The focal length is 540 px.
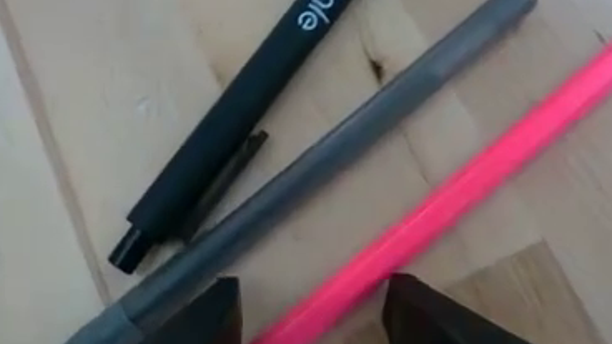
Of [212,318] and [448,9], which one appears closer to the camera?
[212,318]

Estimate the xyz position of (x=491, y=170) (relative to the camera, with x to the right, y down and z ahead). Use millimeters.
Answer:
(32, 0, 95)

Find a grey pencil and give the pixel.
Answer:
[353,148]

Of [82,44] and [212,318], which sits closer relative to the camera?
[212,318]

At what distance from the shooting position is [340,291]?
9.2 centimetres

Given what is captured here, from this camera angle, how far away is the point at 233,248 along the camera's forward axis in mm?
93

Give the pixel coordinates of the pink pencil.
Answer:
(453, 206)

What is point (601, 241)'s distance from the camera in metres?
0.093

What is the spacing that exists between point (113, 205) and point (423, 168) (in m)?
0.056

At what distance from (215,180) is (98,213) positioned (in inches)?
0.88

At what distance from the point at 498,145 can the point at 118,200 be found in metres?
0.068

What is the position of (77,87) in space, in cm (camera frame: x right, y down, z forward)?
(-4.4, -1.6, 10.1)

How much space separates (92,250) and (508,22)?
0.278ft

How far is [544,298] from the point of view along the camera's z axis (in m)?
0.091

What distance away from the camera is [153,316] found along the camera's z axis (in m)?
0.091

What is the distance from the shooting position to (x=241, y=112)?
96 millimetres

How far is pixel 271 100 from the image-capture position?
0.098m

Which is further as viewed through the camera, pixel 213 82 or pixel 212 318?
pixel 213 82

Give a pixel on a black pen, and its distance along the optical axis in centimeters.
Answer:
[270,73], 9.7 centimeters

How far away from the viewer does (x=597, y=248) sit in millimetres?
93
